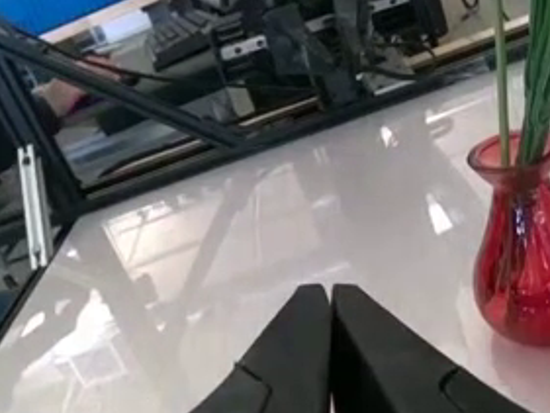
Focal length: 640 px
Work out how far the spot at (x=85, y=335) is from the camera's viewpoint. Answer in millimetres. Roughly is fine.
About 509 mm
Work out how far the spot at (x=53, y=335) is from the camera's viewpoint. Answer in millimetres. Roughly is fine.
About 528 mm
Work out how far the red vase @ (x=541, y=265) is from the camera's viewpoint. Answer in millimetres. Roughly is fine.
About 302 mm
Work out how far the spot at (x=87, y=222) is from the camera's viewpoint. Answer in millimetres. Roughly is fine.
About 748 mm
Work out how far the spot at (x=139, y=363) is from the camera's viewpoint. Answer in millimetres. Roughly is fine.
About 446 mm
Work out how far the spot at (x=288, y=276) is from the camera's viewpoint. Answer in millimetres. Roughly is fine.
About 477 mm
